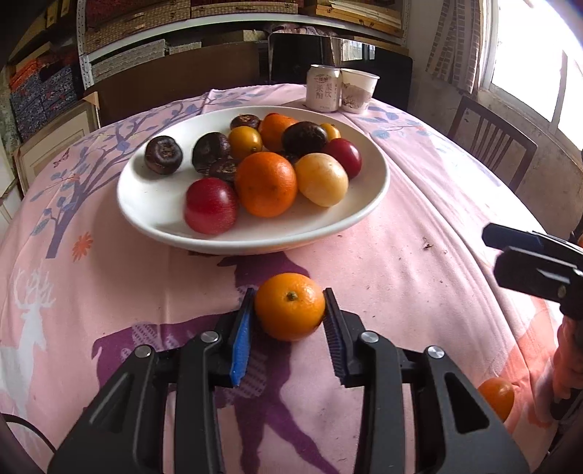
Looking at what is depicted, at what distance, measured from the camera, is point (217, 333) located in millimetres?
79

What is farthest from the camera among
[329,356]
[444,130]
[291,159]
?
[444,130]

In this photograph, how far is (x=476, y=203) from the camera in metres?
0.21

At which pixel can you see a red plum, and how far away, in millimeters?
(211, 205), 131 millimeters

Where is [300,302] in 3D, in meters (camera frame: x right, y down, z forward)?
(0.005, 0.027, 0.093)

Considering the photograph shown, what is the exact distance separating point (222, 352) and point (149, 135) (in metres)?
0.39

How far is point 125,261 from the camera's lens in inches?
5.60

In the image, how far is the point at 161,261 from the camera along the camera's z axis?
145 millimetres

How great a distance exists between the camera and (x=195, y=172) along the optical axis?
20.7 centimetres

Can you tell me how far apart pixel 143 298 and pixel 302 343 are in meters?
0.11

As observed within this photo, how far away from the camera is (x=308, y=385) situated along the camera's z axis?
0.331 feet

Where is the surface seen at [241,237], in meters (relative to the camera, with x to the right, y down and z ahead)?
(-0.033, -0.002, 0.151)

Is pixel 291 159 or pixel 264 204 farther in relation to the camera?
pixel 291 159

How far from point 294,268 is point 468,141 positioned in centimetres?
118.3

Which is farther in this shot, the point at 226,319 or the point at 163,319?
the point at 163,319

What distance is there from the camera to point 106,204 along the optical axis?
0.599 feet

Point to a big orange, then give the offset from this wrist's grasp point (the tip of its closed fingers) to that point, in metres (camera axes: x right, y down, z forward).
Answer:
(266, 184), offset (-0.014, -0.070, 0.008)

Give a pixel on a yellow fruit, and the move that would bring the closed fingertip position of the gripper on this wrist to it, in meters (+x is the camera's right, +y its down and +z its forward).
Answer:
(321, 179), offset (0.023, -0.076, 0.020)

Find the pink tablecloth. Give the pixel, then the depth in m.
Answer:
(401, 277), 0.147 m

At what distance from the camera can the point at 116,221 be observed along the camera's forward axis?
168 mm

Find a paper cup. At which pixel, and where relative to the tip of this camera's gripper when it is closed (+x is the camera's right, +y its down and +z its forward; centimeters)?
[357,90], offset (12.5, -30.7, 19.8)

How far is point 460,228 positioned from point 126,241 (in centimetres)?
31.3

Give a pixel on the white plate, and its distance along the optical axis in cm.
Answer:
(153, 204), 16.9 cm
